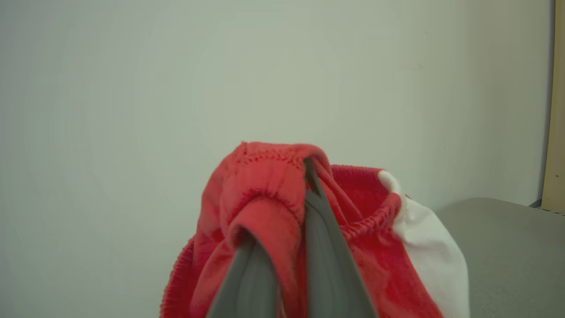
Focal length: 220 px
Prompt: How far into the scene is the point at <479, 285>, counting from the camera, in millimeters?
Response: 328 mm

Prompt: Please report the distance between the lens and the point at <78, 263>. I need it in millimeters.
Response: 413 mm

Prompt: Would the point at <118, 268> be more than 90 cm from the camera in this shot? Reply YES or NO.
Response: NO

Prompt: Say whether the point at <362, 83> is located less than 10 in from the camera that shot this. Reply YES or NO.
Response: NO

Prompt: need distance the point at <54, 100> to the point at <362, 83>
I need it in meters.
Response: 0.573 m

